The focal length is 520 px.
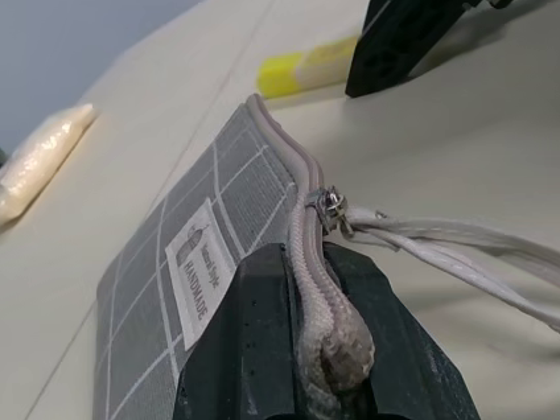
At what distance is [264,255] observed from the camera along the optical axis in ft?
0.283

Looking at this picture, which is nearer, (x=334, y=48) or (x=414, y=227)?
(x=414, y=227)

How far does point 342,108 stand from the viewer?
27.8 centimetres

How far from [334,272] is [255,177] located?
3.22 inches

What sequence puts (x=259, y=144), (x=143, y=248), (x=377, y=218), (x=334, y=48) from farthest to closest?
(x=334, y=48)
(x=143, y=248)
(x=259, y=144)
(x=377, y=218)

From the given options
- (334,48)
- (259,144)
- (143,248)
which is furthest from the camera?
(334,48)

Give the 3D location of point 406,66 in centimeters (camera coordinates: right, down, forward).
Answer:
(6.1, -6.9, 25.6)

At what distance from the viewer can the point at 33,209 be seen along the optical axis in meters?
0.510

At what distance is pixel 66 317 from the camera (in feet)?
0.966

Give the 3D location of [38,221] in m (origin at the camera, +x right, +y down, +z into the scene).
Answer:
(-0.222, 0.010, 0.468)

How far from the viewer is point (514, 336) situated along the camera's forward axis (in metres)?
0.130

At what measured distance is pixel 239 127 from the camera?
18.7 centimetres

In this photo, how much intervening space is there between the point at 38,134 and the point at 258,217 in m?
0.534

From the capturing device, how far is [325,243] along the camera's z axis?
0.089 metres

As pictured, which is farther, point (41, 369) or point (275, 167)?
point (41, 369)

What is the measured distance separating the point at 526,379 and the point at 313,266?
75mm

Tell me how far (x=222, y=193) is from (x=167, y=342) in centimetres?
5.1

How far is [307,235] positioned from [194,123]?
1.103 ft

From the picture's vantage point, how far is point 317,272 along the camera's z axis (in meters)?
0.075

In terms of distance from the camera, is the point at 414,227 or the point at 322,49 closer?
the point at 414,227

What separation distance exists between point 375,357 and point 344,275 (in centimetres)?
1.6

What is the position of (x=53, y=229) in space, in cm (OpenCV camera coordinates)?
(-19.1, 1.6, 42.9)

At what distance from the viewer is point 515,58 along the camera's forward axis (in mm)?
220
